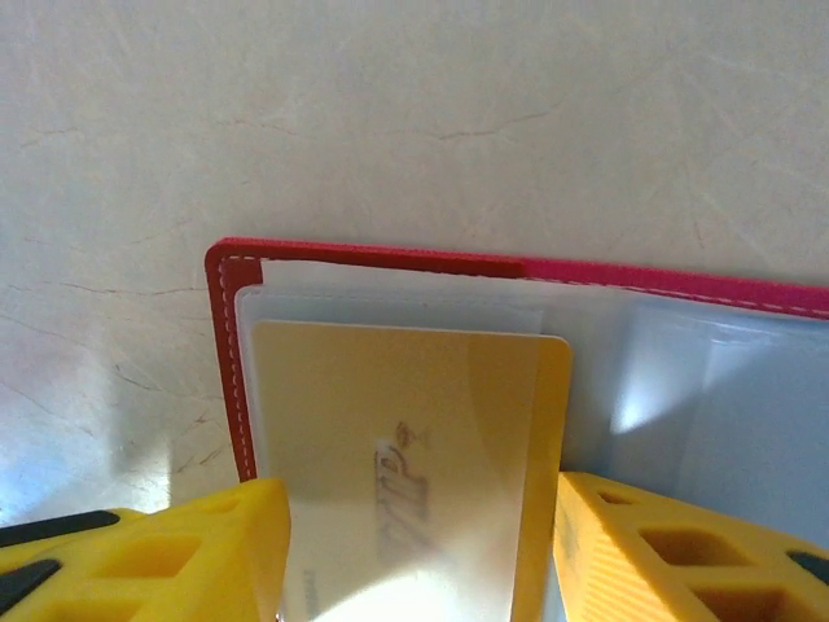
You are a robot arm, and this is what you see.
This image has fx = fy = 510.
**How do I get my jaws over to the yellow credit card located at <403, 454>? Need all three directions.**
Estimate: 0.2 cm left, 0.8 cm up and 0.4 cm forward.

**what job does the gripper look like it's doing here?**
It looks to be putting a card into a clear sleeve or taking it out.

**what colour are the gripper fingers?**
The gripper fingers are yellow.

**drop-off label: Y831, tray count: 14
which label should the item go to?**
It should go to label Y831.

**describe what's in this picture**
Two yellow gripper fingers are on either side of a gold card marked VIP, which lies on a clear plastic holder with red stitched edging, on a pale, finely cracked surface.

